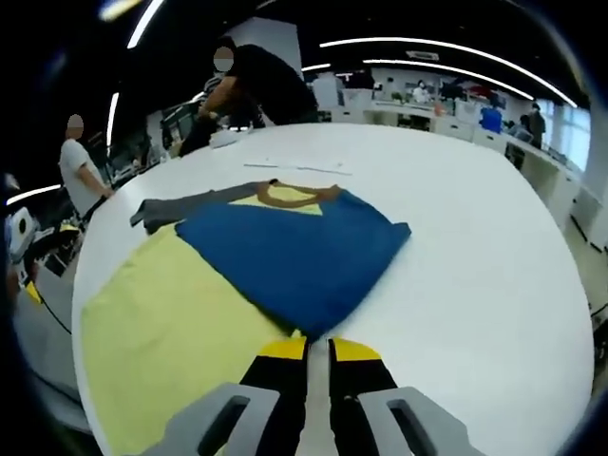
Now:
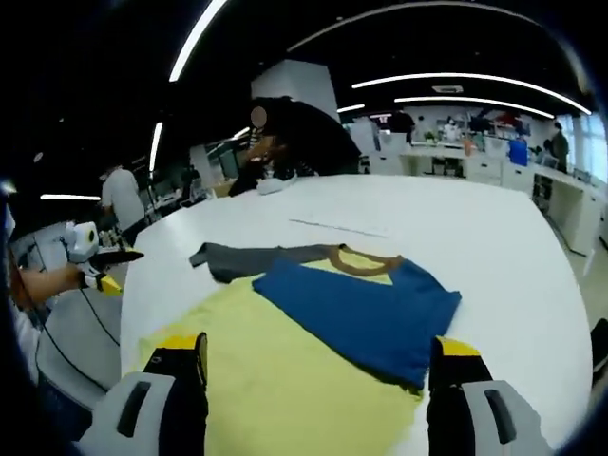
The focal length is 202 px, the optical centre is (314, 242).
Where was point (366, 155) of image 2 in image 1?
[328, 110]
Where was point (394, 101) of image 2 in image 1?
[363, 62]
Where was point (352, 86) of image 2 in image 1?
[320, 45]
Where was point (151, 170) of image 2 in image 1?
[108, 145]
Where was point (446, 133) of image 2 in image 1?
[414, 96]
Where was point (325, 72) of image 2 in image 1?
[293, 31]
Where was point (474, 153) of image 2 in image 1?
[443, 116]
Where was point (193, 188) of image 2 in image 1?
[150, 156]
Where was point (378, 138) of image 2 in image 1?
[342, 93]
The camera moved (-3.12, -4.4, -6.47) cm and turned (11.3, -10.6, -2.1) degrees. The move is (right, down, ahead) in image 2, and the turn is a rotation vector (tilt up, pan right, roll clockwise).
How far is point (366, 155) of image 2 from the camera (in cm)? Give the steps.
Same point in image 1: (328, 110)
Lens distortion: too large to triangulate
Depth ≈ 219.7 cm
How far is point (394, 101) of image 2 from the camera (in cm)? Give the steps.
Same point in image 1: (363, 62)
Lens distortion: too large to triangulate
Depth ≈ 383.3 cm
